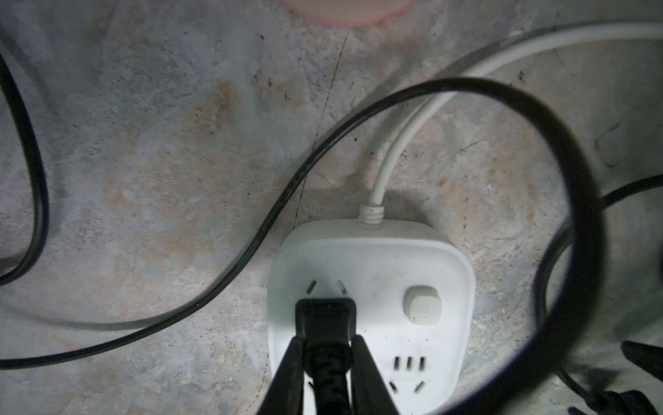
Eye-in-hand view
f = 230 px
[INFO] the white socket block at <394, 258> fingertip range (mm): 43
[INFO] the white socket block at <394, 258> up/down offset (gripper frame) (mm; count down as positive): -25
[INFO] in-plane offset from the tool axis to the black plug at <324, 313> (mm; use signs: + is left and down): (1, -9)
